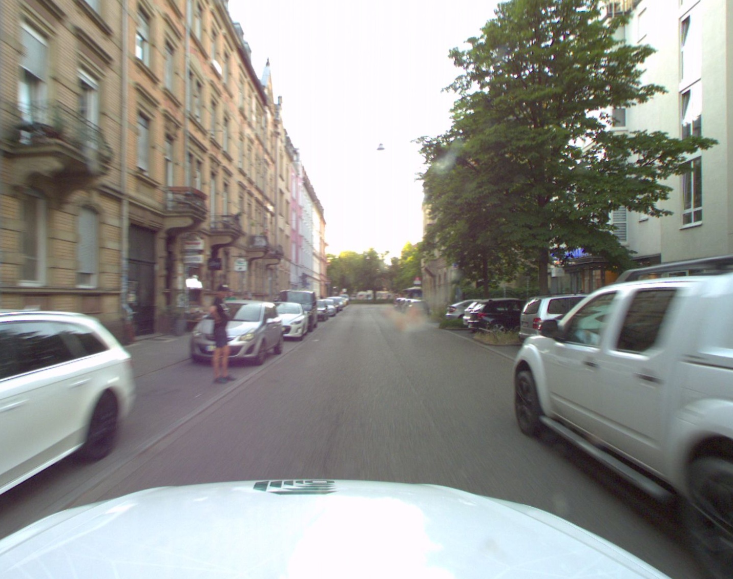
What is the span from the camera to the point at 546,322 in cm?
522

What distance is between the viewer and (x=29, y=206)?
10.1m

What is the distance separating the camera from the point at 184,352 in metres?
12.6

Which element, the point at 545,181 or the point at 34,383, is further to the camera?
the point at 545,181

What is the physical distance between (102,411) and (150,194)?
13309mm

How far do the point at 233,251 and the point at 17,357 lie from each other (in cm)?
2437

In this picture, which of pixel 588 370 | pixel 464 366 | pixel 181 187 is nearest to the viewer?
pixel 588 370

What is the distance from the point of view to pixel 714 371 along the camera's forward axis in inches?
123

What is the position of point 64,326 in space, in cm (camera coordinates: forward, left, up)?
(411, 273, -33)

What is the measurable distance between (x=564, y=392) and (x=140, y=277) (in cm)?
1410

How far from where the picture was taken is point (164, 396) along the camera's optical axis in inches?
284

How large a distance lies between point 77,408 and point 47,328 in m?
0.73

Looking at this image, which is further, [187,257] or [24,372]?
[187,257]

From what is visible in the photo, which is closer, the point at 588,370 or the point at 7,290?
the point at 588,370

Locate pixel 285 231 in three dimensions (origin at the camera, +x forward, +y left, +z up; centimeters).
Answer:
(4604, 783, 541)

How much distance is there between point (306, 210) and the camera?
6357 centimetres

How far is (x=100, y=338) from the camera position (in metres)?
4.56

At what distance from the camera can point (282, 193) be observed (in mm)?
43162

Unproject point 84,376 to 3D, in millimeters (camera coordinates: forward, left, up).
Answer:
(4050, 2497, -762)

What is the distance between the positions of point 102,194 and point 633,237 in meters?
23.8

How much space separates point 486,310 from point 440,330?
4376 mm

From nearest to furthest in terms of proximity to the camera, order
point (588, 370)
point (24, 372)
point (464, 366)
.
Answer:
point (24, 372) < point (588, 370) < point (464, 366)

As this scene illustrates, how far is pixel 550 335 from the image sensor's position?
5280 mm
